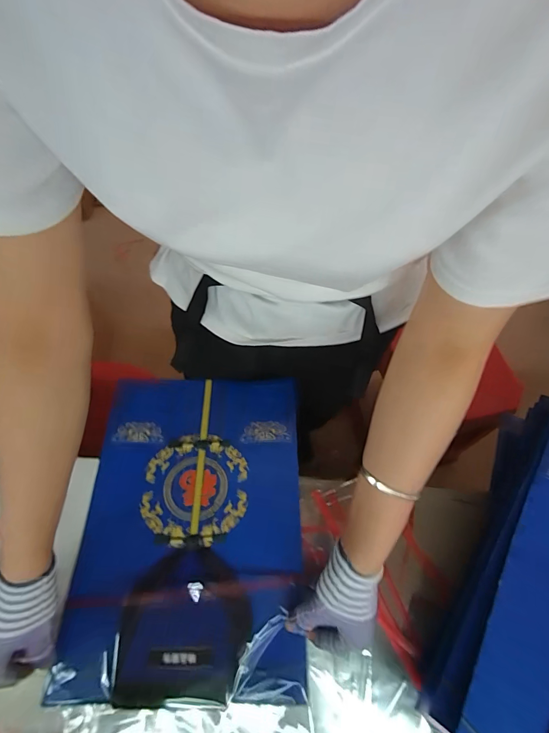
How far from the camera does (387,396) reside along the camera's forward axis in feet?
1.112

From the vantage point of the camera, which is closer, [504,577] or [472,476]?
[504,577]

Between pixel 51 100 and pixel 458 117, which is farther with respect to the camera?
pixel 51 100

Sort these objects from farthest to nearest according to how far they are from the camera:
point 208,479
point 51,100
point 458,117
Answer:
point 208,479
point 51,100
point 458,117

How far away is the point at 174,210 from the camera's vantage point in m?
0.222

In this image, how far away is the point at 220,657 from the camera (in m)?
0.376

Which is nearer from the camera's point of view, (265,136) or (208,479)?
(265,136)

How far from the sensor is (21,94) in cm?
17.0

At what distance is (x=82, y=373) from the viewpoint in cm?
32.4

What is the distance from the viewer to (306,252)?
0.229 metres

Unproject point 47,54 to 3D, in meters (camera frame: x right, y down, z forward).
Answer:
(-0.104, -0.143, 0.159)

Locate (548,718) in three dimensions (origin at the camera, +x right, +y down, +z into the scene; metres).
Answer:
(0.238, 0.305, 0.301)

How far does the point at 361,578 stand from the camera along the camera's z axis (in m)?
0.327

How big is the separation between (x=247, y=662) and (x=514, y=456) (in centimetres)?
41.5

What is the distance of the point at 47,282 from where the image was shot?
271 millimetres

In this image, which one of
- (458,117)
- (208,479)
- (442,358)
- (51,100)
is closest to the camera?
(458,117)

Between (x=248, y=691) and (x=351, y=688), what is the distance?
12.2 centimetres

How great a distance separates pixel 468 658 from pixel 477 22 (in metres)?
0.465

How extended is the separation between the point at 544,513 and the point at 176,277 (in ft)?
1.652

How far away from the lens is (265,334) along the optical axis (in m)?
0.425

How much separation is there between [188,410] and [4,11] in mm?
449

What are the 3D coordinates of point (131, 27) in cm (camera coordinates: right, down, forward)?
(-6.3, -14.9, 15.2)

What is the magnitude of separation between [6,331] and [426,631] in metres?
0.535
